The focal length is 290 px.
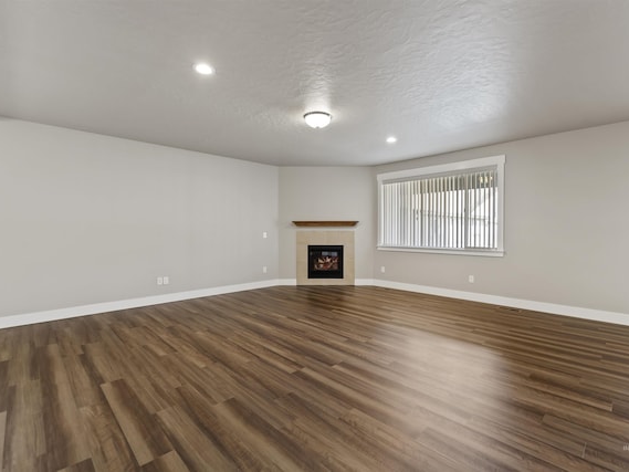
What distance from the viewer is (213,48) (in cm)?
229

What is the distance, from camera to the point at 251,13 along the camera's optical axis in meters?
1.93

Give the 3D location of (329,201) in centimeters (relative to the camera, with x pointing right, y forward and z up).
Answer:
(36, 648, 76)

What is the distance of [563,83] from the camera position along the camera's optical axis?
271 centimetres

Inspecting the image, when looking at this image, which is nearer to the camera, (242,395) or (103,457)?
(103,457)

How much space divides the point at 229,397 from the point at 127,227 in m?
3.69

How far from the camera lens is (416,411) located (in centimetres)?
190

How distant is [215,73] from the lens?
2683 mm

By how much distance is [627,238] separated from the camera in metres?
3.64

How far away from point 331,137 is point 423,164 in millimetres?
2171

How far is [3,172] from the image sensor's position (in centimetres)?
376

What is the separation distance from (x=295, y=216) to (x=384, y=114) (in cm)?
342

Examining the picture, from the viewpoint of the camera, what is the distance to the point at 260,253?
633cm

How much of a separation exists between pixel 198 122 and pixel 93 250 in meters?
2.46

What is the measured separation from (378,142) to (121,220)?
423cm

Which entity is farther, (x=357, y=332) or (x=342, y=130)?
(x=342, y=130)

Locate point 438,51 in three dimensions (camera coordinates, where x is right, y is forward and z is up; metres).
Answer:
(0.98, 2.26, 1.45)

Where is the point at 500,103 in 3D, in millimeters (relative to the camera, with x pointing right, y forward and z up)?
(2064, 3167, 1471)

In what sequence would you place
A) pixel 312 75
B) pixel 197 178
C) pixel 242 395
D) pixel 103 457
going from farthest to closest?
pixel 197 178 > pixel 312 75 > pixel 242 395 > pixel 103 457

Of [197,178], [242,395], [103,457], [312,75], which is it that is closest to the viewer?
[103,457]

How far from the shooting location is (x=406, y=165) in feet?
19.2

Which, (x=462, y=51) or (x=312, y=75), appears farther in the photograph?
(x=312, y=75)

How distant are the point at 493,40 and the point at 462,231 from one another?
11.6 feet
